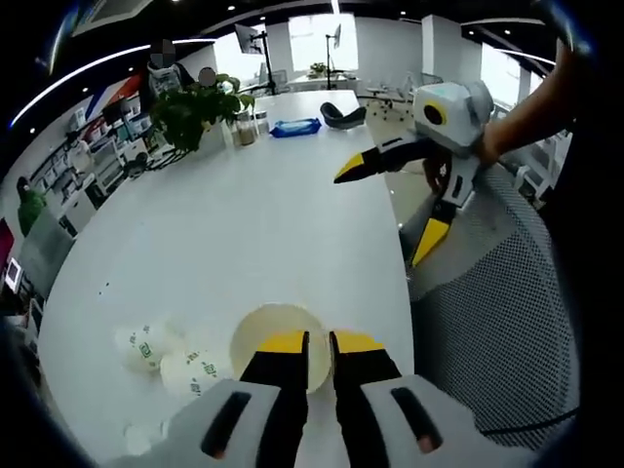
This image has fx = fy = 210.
Estimate depth: the point at (476, 122).
(A) 131 mm (B) 234 mm (C) 73 mm
(A)
From the camera's point of view, is the blue wipes pack seen at (294, 127) more than 1000 mm away?
(A) Yes (B) No
(B)
What's the as-the-crow-flies distance from the potted plant seen at (190, 113) to the point at (261, 183)?
(A) 193 mm (B) 350 mm
(B)
depth from camera for the potted plant seen at (190, 113)
(A) 157 mm (B) 266 mm (C) 766 mm (D) 452 mm
(D)
What's the distance from my viewpoint to the point at (464, 290)?
(A) 212 mm (B) 386 mm (C) 703 mm
(A)
what is distance of the point at (467, 129) to the camera
(A) 135 mm (B) 61 mm (C) 91 mm
(A)
Camera distance of the point at (235, 143)?
(A) 373 mm (B) 670 mm
(B)
